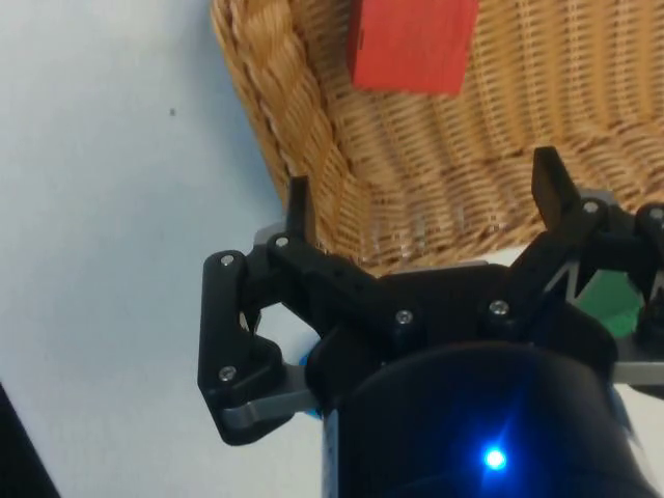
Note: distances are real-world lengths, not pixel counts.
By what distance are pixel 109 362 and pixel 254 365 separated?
0.354 m

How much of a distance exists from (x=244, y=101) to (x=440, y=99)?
4.51 inches

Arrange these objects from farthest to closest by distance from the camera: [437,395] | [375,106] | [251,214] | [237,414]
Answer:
1. [251,214]
2. [375,106]
3. [237,414]
4. [437,395]

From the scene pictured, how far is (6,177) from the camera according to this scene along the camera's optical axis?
37.2 cm

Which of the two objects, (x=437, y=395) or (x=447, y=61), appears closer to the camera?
(x=437, y=395)

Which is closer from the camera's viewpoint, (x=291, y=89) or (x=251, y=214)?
(x=291, y=89)

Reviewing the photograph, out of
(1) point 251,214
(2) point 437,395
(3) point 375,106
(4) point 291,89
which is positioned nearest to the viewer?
(2) point 437,395

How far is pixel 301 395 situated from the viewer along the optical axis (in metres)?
0.146

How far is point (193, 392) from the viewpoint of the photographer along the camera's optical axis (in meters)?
0.486

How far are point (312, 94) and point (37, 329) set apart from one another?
26.0cm

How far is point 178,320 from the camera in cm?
44.4

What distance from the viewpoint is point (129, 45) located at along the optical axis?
0.333m

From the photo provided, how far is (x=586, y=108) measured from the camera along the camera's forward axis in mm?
355

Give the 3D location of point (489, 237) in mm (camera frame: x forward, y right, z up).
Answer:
(346, 85, 13)

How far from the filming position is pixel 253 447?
0.529m

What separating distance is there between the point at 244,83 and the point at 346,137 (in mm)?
85

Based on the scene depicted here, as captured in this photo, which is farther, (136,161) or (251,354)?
(136,161)

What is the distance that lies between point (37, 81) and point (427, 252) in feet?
0.756

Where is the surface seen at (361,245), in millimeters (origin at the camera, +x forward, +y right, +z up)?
(363, 16, 9)

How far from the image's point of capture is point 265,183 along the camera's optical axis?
0.385 m

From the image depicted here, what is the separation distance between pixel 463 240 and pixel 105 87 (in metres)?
0.213

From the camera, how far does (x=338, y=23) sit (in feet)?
1.044

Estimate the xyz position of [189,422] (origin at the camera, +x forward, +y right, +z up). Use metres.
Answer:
(0.506, -0.116, -0.130)
